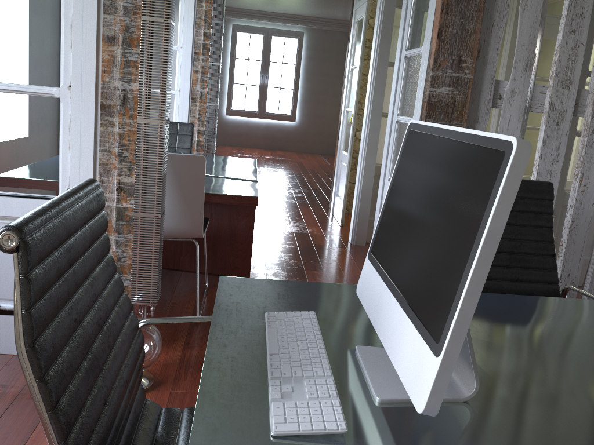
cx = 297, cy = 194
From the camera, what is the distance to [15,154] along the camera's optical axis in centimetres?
213

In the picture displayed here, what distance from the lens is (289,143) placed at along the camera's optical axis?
39.0ft

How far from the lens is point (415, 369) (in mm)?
794

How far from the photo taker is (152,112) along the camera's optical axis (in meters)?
2.10

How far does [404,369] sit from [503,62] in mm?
4309

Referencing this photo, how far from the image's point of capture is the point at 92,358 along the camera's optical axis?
0.92 metres

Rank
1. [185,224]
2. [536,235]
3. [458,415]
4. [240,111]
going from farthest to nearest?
[240,111] > [185,224] > [536,235] > [458,415]

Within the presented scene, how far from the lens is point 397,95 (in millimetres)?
3538

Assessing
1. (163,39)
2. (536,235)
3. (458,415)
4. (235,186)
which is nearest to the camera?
(458,415)

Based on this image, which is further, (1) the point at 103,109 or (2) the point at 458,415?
(1) the point at 103,109

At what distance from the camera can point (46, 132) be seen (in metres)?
2.12

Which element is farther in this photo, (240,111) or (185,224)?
(240,111)

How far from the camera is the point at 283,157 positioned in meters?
10.6

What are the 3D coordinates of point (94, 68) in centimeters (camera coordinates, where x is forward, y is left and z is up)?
(206, 81, 50)

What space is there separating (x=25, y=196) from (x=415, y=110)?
215 centimetres

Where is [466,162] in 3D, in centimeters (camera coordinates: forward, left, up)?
(81, -27, 5)

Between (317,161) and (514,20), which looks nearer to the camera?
(514,20)

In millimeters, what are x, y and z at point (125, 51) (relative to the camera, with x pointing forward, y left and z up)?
(2048, 686, 569)

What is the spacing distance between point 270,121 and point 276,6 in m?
2.53

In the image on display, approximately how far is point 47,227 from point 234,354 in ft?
1.40

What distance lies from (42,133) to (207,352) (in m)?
1.52

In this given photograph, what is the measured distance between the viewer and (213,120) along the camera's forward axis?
5.22 m

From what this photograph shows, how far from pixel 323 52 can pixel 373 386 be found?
11.2m
